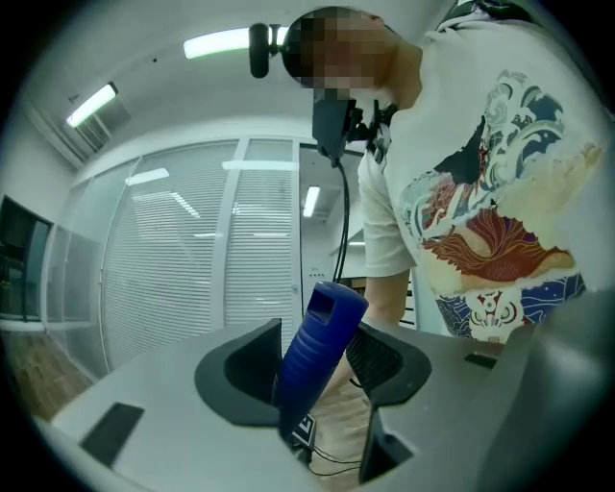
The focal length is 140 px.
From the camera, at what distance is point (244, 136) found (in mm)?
1040

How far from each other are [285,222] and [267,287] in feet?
1.375

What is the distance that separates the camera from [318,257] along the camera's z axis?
14.273 ft

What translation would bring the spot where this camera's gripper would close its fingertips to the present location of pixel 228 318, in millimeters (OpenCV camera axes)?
(-486, 353, 599)

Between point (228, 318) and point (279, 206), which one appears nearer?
point (228, 318)

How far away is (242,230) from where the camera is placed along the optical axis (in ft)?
2.795

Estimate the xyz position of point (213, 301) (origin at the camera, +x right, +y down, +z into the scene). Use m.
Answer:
(-0.567, 0.312, 0.714)

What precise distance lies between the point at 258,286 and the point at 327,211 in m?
4.099

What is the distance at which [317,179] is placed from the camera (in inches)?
123.91

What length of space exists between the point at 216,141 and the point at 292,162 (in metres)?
0.755

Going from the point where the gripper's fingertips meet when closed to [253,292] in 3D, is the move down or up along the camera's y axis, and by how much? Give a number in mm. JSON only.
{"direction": "down", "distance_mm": 206}

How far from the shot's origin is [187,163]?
898 mm

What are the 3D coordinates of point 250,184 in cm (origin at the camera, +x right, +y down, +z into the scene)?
(-44.2, -45.2, 94.0)

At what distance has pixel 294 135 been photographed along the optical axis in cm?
113.0

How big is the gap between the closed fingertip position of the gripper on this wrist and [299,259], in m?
0.761

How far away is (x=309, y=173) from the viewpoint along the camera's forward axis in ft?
9.686

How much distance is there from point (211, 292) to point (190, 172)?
3.149 feet

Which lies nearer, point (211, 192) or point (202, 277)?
point (202, 277)

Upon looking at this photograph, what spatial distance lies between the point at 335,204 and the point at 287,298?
3.764 metres

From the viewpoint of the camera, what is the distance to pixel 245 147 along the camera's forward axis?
1.019 meters

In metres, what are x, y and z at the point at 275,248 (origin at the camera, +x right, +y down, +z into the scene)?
(-0.224, 0.007, 0.862)

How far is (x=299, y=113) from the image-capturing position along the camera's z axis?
1233 mm

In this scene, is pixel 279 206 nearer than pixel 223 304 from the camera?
No

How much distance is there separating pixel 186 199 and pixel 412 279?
180.5cm
